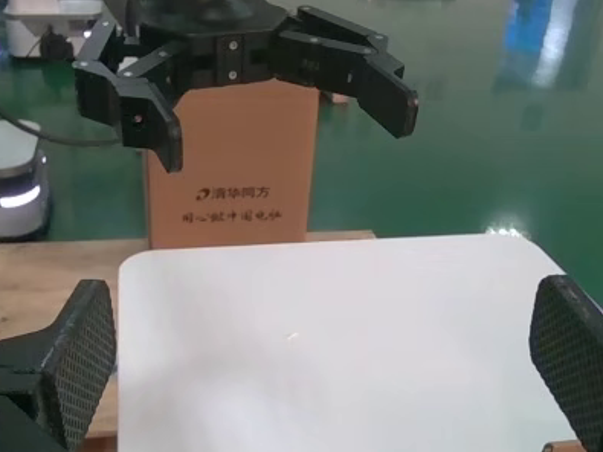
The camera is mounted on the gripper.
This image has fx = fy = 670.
Operator: Find the depth of pixel (141, 394). Answer in inches.
Robot: 26.7
Operator: Please verify whether the lens is less than 200 inches from pixel (37, 31). Write 1 for yes and 0 for no.
Robot: 1
Operator: Tell me the distance from the camera to pixel (406, 405). Answer in inches.
Robot: 26.4
Operator: Give me the difference in range between pixel (23, 23) and pixel (83, 213), the first being farther. Answer in inches.
Robot: 50.1
Operator: Depth reading at pixel (231, 387)? Answer in inches.
Robot: 27.1
Operator: What is the distance between the camera and pixel (342, 264)? Answer in inches.
Robot: 35.3
